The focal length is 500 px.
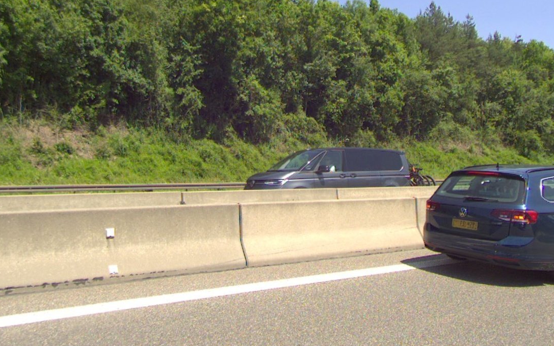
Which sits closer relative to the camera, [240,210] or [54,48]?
[240,210]

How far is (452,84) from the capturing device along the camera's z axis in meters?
53.8

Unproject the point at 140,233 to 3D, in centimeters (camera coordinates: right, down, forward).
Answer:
(-169, 72, 614)

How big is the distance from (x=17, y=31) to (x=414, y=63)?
3756 centimetres

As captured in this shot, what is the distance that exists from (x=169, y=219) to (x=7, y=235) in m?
1.87

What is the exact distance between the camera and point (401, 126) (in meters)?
54.8

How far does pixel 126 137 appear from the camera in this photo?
33937 millimetres

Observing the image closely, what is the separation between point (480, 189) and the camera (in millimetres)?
6932

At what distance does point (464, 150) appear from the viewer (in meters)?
54.3

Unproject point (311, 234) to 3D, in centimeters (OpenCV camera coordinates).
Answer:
(51, 88, 760)

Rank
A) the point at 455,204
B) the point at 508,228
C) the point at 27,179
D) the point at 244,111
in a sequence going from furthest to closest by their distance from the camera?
1. the point at 244,111
2. the point at 27,179
3. the point at 455,204
4. the point at 508,228

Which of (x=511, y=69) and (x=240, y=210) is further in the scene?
(x=511, y=69)

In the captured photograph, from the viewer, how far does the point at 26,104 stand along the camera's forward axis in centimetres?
3323

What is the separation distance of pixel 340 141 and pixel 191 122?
14.5 m

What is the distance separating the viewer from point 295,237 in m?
7.43

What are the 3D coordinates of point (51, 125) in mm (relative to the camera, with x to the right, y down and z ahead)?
(-15181, -3059, 32885)

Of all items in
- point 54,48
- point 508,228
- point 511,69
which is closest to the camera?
point 508,228

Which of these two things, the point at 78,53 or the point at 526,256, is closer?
the point at 526,256

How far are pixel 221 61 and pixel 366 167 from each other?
2732 cm

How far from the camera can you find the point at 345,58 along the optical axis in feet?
158

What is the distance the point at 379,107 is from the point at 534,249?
144 ft

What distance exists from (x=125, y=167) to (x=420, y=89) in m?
32.9

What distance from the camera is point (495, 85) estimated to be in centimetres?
6071
